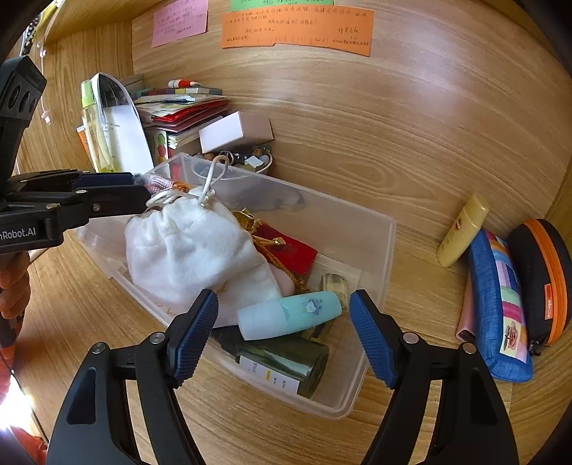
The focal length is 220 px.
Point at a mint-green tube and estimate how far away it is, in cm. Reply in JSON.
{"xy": [289, 315], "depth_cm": 13.4}
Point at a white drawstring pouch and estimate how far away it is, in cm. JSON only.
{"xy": [189, 250], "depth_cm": 10.8}
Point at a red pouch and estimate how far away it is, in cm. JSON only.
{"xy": [289, 248], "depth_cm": 21.4}
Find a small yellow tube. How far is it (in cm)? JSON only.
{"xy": [462, 231], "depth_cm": 19.5}
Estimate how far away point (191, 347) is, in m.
0.074
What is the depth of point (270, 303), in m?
0.138
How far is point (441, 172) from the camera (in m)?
0.214
